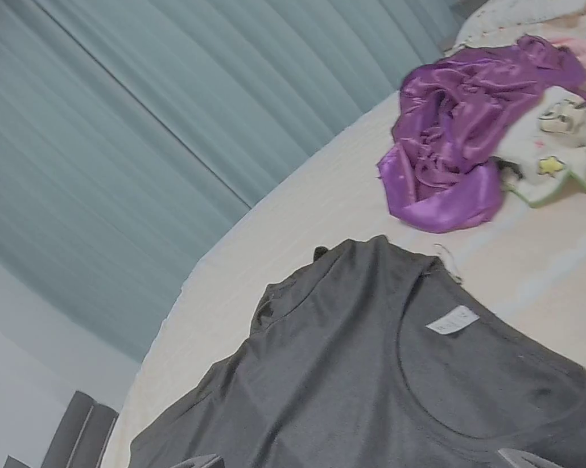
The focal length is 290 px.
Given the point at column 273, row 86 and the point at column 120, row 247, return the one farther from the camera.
point at column 120, row 247
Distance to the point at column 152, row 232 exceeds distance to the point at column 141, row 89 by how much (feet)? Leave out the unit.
1.0
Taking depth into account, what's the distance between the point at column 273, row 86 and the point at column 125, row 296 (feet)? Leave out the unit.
5.4
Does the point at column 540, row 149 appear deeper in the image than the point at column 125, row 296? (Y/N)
N
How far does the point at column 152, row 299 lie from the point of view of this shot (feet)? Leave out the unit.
6.5
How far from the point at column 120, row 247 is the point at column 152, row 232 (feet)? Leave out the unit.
0.9
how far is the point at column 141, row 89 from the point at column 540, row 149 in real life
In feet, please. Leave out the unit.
5.8
